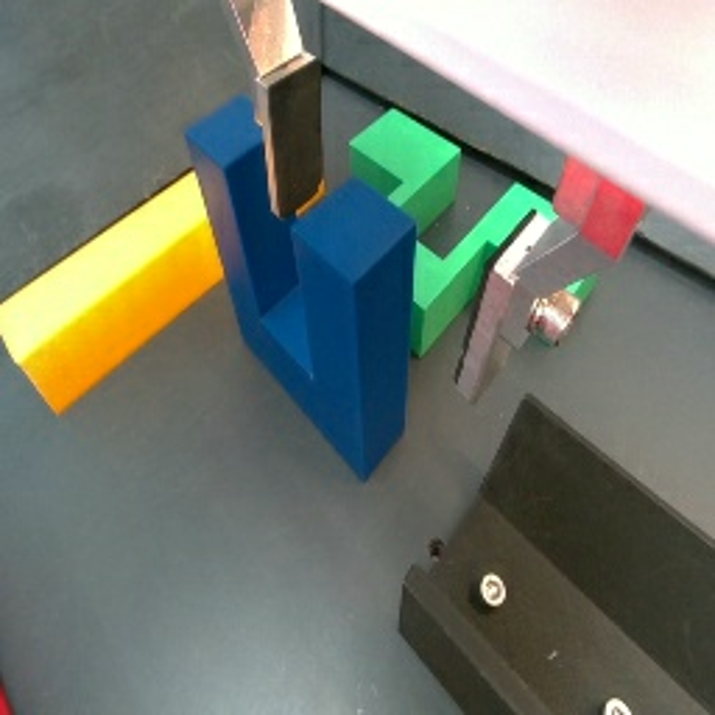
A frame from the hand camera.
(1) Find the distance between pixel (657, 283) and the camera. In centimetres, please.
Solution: Around 25.9 centimetres.
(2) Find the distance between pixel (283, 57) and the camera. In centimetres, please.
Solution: Around 12.3 centimetres.
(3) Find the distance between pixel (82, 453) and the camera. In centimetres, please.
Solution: Around 22.5 centimetres.
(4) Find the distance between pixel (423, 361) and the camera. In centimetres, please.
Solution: Around 24.1 centimetres.
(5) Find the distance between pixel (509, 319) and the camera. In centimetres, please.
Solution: Around 11.3 centimetres.
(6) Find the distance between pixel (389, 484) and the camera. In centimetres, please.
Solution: Around 20.8 centimetres.
